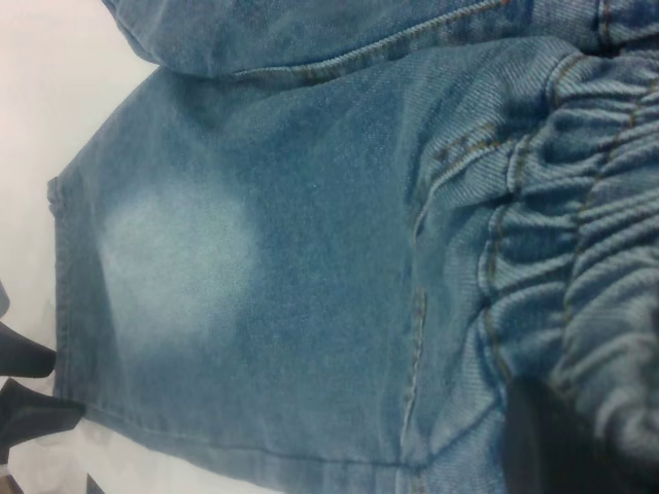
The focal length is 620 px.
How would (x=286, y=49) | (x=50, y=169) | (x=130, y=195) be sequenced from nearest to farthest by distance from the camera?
(x=286, y=49) → (x=130, y=195) → (x=50, y=169)

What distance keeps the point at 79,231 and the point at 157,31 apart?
0.609ft

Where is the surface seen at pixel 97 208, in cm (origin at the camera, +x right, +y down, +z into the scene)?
(-15.7, -3.1, 43.5)

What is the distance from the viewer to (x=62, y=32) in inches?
20.33

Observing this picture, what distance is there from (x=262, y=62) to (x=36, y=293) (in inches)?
13.51

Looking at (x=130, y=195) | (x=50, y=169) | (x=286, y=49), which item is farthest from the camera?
(x=50, y=169)

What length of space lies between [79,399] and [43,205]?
17.1 cm

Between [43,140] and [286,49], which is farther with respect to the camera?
[43,140]

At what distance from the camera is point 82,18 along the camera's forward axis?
1.597ft

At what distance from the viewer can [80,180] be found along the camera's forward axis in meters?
0.475

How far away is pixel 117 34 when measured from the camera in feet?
1.457

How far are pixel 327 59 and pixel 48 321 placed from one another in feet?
1.190

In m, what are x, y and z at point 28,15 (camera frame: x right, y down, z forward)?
(-0.269, -0.216, 0.575)

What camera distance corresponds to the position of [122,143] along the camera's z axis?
417 mm

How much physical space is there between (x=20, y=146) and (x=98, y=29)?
17.2 cm

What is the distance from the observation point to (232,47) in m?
0.315

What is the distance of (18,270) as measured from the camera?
57.4cm

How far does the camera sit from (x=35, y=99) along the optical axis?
55.3 cm

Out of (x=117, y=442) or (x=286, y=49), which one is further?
(x=117, y=442)

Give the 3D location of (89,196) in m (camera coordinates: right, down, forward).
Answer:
(-0.169, -0.041, 0.453)

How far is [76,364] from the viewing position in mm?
481

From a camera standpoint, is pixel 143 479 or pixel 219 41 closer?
pixel 219 41

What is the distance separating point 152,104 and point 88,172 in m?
0.102
